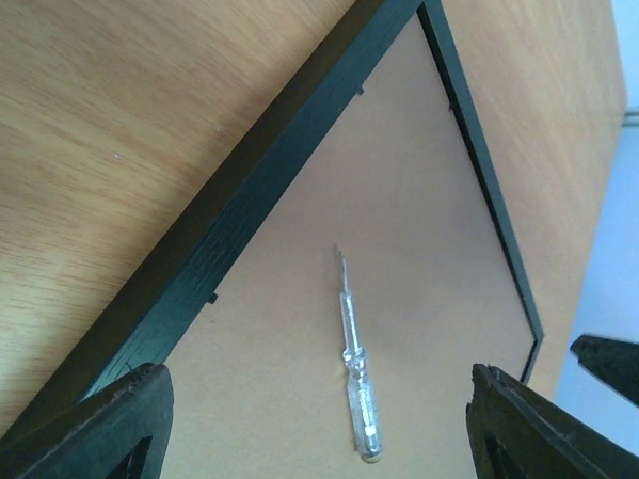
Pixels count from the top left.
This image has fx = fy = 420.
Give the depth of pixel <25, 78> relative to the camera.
Depth: 0.125 meters.
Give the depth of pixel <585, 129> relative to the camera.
Depth: 0.585 meters.
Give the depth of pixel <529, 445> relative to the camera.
Depth: 0.069 meters.
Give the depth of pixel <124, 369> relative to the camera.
Depth: 0.136 meters.
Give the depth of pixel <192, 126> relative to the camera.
Depth: 0.166 meters.
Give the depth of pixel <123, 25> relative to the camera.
Depth: 0.142 meters.
